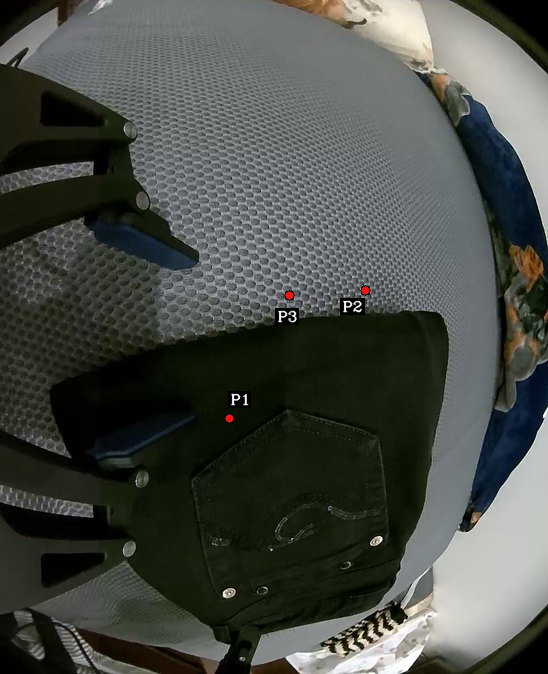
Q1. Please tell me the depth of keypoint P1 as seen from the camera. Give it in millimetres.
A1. 124 millimeters

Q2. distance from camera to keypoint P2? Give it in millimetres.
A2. 172 millimeters

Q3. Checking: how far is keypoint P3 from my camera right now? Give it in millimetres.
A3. 150 millimeters

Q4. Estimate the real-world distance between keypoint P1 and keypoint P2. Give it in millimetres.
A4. 125 millimeters

